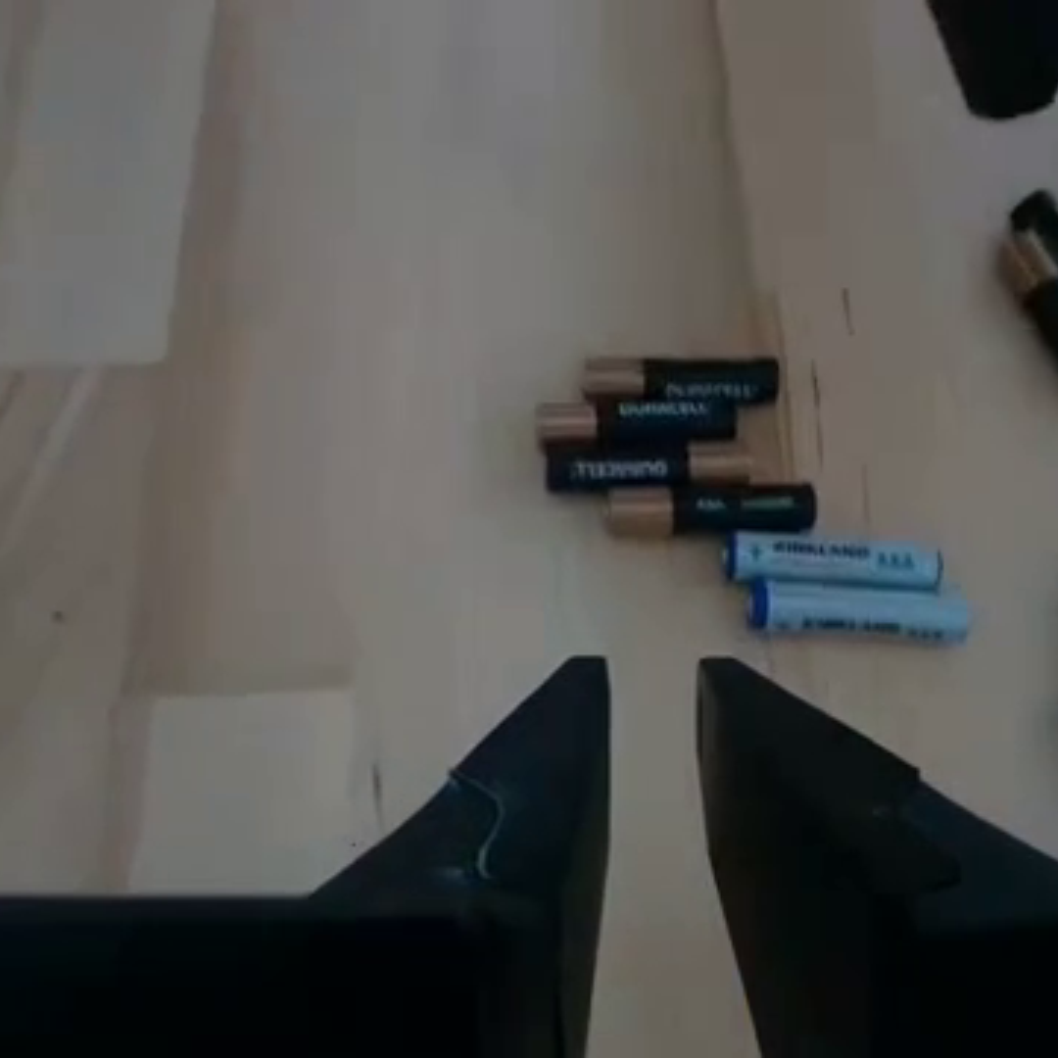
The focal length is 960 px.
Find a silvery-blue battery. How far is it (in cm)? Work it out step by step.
Pixel: (768, 556)
Endpoints: (724, 555), (941, 567)
Apparent size = √((941 − 724)² + (567 − 555)²) = 217 px
Actual size ≈ 4.4 cm
Distance from the camera = focal length × actual size ÷ apparent size = 960 × 4.4 ÷ 217 = 19.5 cm
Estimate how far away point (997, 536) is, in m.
0.204
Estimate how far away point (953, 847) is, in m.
0.064
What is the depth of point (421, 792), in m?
0.184
